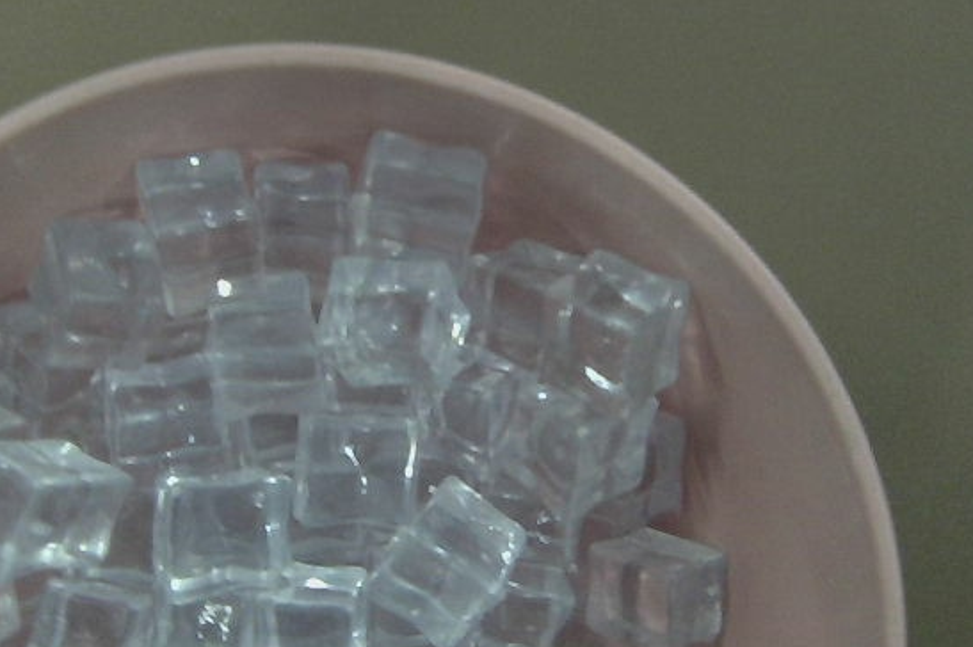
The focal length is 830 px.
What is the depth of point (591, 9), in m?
0.231
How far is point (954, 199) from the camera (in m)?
0.233
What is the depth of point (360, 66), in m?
0.140
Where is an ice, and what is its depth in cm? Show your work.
Location: (442, 571)
Endpoints: (407, 619), (493, 508)
Apparent size = √((493 - 407)² + (619 - 508)²) = 140 px
True size ≈ 3.0 cm
Distance = focal length × true size / apparent size = 830 × 3.0 / 140 = 17.8 cm
